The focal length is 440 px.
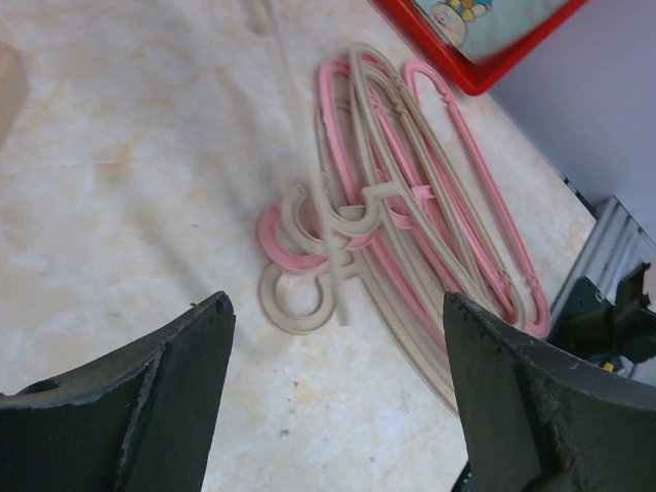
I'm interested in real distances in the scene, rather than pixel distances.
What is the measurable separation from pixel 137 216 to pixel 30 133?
0.375ft

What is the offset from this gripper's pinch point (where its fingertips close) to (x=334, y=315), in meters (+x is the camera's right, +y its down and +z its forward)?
(0.004, 0.051, 0.300)

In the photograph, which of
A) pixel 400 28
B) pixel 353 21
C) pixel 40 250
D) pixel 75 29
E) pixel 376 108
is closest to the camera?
pixel 40 250

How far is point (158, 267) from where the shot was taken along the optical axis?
393 mm

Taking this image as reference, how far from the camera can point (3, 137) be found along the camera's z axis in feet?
1.226

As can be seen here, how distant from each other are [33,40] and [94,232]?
201 mm

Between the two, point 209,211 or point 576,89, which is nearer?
point 209,211

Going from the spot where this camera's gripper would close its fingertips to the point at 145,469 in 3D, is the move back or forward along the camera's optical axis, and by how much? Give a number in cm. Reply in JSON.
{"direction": "back", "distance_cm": 6.6}

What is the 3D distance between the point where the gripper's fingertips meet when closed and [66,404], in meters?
0.097

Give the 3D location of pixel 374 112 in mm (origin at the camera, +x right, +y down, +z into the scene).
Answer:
(56, -161, 530)

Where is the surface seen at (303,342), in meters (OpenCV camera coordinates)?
(-0.023, 0.093, 0.426)

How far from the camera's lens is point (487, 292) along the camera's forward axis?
53.2cm

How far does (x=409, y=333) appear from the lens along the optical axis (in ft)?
1.558

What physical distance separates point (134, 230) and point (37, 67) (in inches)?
7.09

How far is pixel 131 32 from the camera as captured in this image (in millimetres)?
466

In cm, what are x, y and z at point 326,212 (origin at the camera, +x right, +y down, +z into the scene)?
(-0.1, -3.2, 43.2)

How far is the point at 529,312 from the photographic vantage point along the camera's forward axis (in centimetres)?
56.5

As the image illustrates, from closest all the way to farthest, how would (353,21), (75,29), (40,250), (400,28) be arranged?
(40,250) < (75,29) < (353,21) < (400,28)

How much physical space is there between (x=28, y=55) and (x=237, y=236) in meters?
0.252

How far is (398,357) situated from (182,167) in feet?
0.956

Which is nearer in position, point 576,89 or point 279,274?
point 279,274

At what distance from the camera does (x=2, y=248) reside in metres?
0.348

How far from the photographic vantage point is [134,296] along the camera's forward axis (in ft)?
1.235

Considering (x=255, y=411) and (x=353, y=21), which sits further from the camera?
(x=353, y=21)

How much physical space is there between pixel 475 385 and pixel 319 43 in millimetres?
558

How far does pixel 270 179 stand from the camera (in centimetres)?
47.4

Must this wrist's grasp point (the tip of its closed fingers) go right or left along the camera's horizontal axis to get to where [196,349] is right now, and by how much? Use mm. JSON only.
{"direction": "left", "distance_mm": 36}
